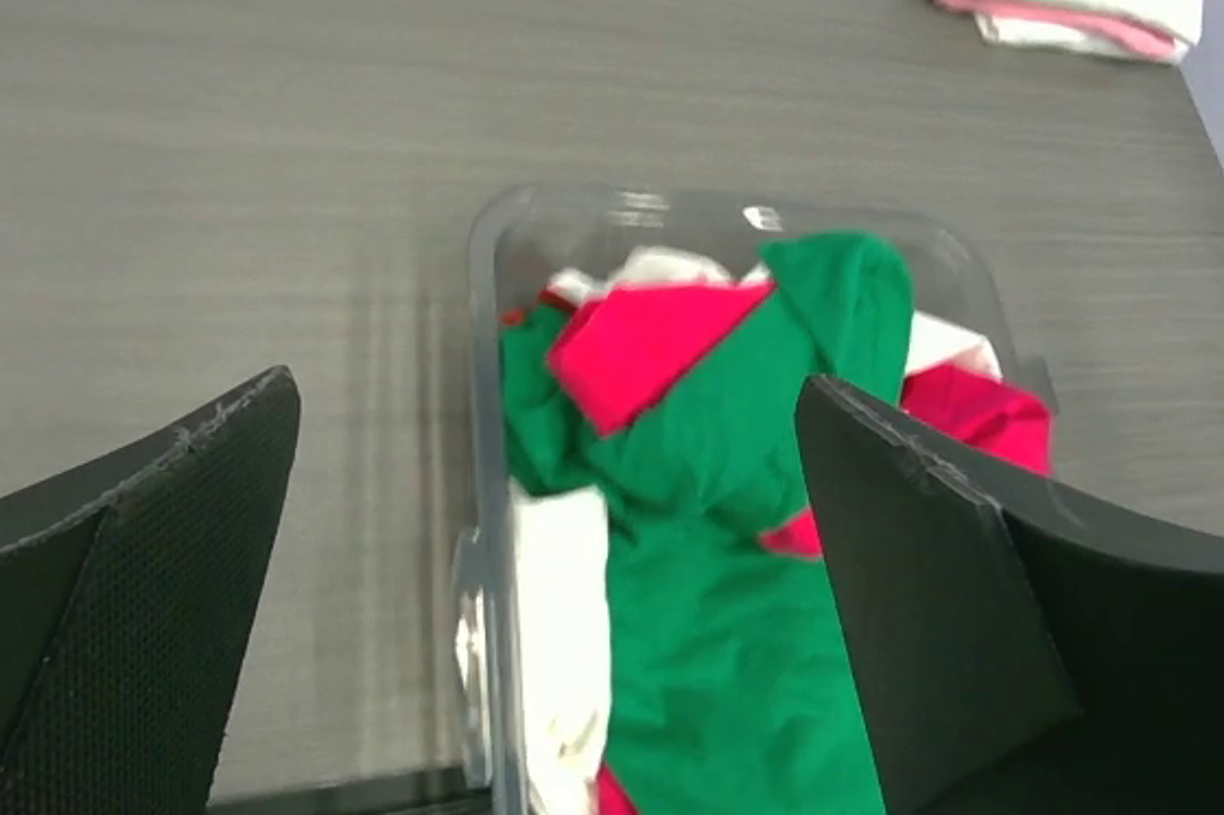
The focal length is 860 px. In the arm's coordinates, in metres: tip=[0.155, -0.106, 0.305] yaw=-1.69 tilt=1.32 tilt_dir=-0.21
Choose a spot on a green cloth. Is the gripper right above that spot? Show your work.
Green cloth: pixel (735, 706)
Going straight down, the gripper lands at: (362, 579)
Gap right in the image: about 0.171 m
Gap up in the image: about -0.056 m
Image right, in the arm's axes = (cos(yaw), sin(yaw)) = (cos(-1.69), sin(-1.69)) = (-0.119, -0.993)
Image up, in the arm's axes = (-sin(yaw), cos(yaw)) = (0.993, -0.119)
Move = gap right * image right + gap up * image up = 0.171 * (-0.119, -0.993) + (-0.056) * (0.993, -0.119) = (-0.076, -0.163) m
New position = tip + move = (0.155, -0.106) + (-0.076, -0.163) = (0.079, -0.269) m
Distance to move = sqrt((-0.076)^2 + (-0.163)^2) = 0.180 m
Lined up (within 0.02 m)? 0.180 >= 0.02, so no
